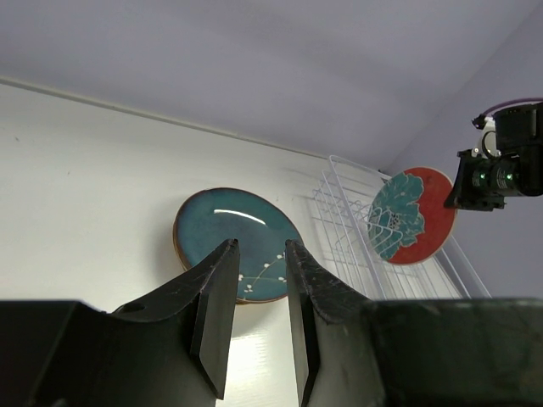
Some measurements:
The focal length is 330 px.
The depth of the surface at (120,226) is 47.9 cm.
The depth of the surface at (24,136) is 50.6 cm.
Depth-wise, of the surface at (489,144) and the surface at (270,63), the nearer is the surface at (489,144).
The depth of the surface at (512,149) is 45.0 cm.
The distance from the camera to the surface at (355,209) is 84.5 cm.
